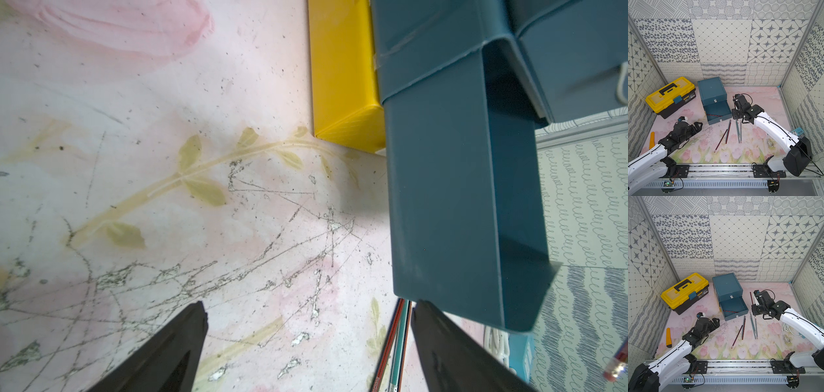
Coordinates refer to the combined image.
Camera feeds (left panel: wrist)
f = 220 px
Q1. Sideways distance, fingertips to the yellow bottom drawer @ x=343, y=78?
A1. Right: 2.9 centimetres

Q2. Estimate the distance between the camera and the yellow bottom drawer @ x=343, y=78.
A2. 19.0 centimetres

